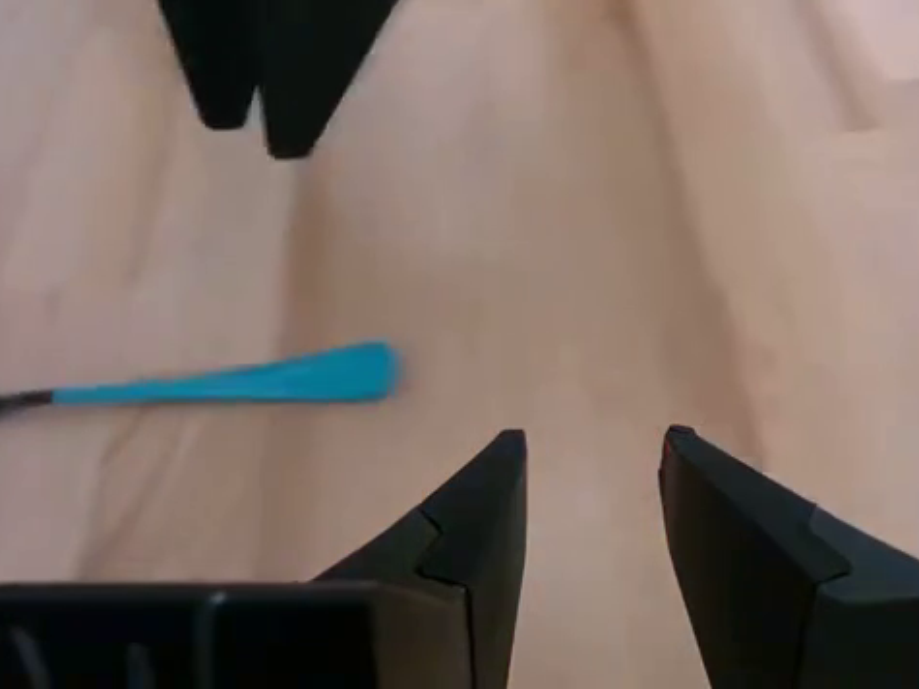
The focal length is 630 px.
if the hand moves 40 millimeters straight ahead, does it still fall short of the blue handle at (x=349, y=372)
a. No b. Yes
b. Yes
